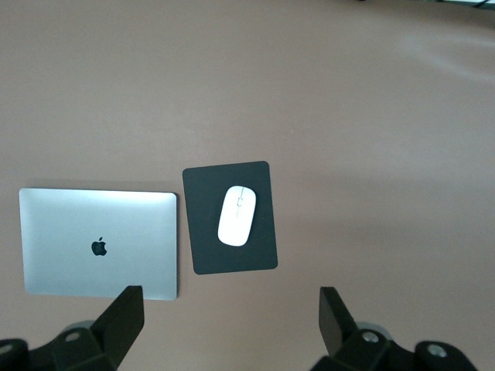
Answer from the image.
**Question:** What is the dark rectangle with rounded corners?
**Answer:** It is a mouse pad.

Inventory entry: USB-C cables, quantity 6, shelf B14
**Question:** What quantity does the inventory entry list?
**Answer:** 6 cables

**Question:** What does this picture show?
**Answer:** A closed silver laptop and a white mouse on a dark pad sit on a plain tan surface, with black gripper parts at the bottom edge.

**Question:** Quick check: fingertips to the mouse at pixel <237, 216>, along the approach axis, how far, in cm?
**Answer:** 38.3 centimeters

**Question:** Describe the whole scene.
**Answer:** The view looks down on a smooth, light brown surface that is mostly empty. A closed silver laptop with a dark apple logo lies on the left, and beside it a white computer mouse rests on a dark pad. Two black gripper fingers reach in from the bottom of the frame.

